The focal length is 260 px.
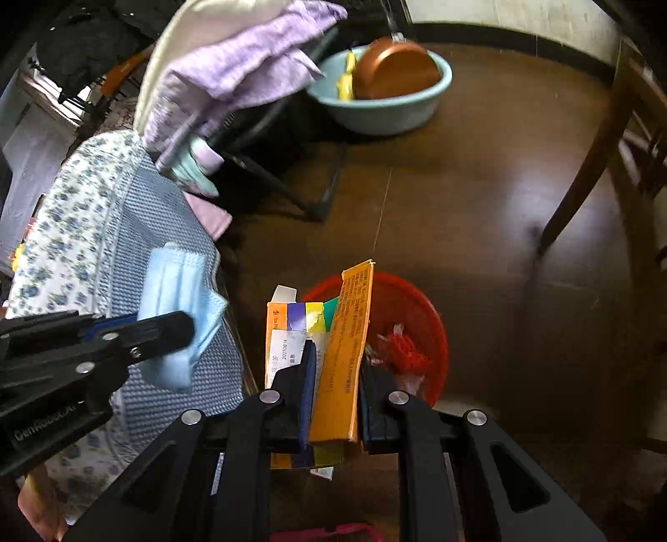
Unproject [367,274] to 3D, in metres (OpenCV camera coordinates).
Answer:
(0.017, -0.005, 0.136)

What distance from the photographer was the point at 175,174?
39.1cm

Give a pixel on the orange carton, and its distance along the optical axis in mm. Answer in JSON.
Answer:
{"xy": [346, 334], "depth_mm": 111}

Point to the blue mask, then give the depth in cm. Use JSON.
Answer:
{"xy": [175, 292], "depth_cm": 11.1}

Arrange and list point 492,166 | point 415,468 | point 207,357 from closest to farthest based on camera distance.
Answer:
1. point 415,468
2. point 207,357
3. point 492,166

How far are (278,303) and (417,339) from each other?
0.824 feet

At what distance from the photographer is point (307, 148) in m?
0.682

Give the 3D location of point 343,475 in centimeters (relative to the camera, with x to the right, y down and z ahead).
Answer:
(1.7, 36.1, 38.9)

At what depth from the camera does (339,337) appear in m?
0.111

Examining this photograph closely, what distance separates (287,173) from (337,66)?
0.380 meters

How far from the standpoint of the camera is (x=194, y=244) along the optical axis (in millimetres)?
413

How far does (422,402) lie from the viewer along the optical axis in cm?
7.3

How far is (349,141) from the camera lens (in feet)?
2.083

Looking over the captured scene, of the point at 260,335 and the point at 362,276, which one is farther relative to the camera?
the point at 260,335

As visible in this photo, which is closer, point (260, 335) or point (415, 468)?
point (415, 468)

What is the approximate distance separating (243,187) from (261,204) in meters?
0.127

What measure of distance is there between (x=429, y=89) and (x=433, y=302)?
1.528 feet

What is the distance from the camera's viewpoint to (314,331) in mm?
149

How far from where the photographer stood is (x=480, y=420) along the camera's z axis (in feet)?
0.199
